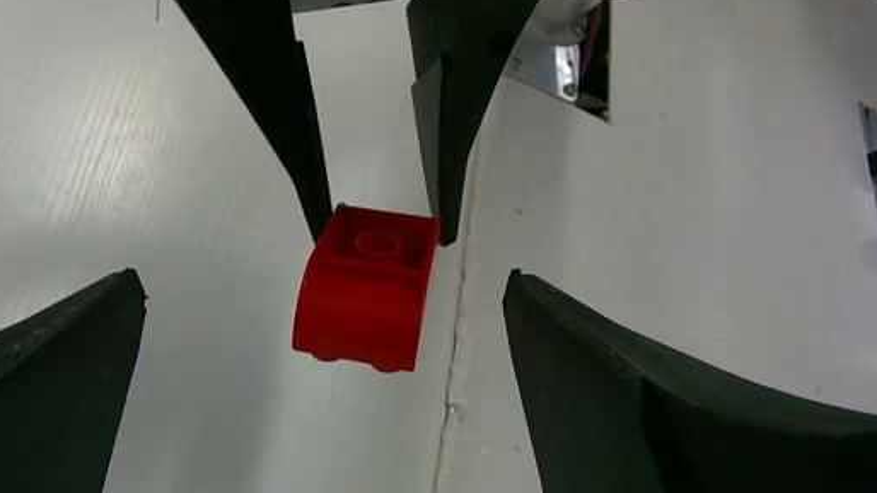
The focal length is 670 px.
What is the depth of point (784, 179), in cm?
68.4
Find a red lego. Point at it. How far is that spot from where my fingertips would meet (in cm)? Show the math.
Where the fingertips would meet: pixel (320, 292), depth ≈ 14.9 cm
Red lego: pixel (369, 268), depth ≈ 17.6 cm
Forward = object depth − fingertip depth = 17.6 − 14.9 = 2.7 cm
Right of the fingertips ≈ 1.1 cm
Down from the fingertips ≈ -0.3 cm
Total distance = √(forward² + right² + down²) = √(2.7² + 1.1² + (-0.3)²) = 2.9 cm
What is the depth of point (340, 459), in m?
0.411
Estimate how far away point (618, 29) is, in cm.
65.6
